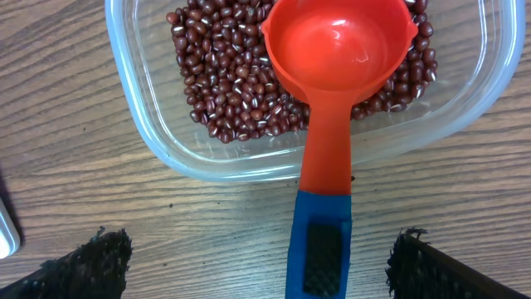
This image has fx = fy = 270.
If I wanted my jaws lined up with the bright orange-red plastic scoop, how far would I slide sideways (inches)? Tell me briefly. Answer: Around 1.5 in to the right.
how far till the fingertips are even with the bright orange-red plastic scoop
Answer in inches. Tell me briefly. Answer: Approximately 3.1 in.
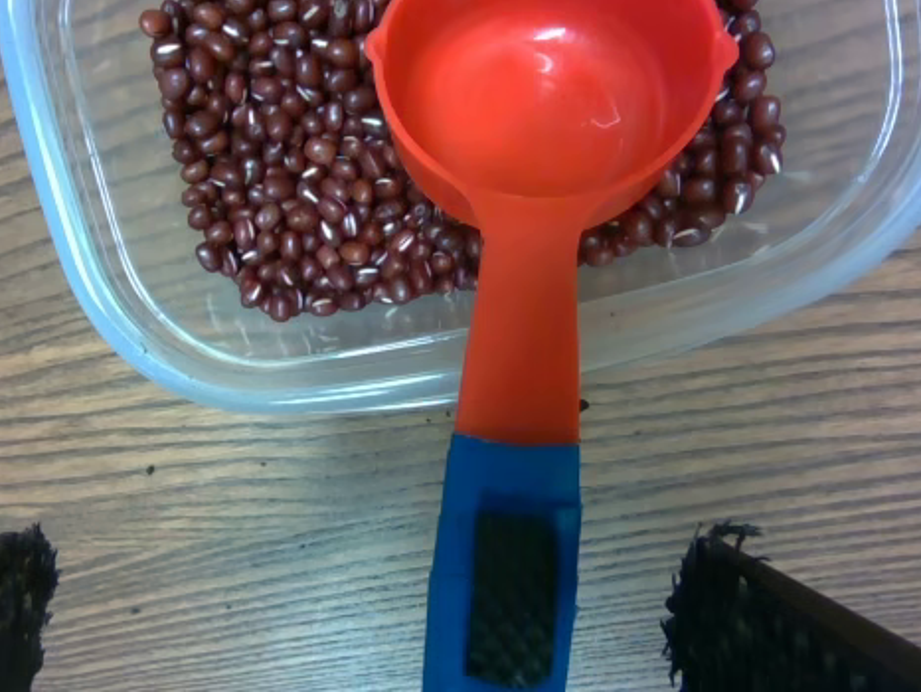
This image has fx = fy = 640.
If I wanted my jaws lined up with the bright orange-red plastic scoop, how far would I slide sideways (inches)? Tell me briefly. Answer: Around 1.5 in to the right.
how far till the fingertips are even with the bright orange-red plastic scoop
Answer in inches. Tell me briefly. Answer: Approximately 3.1 in.
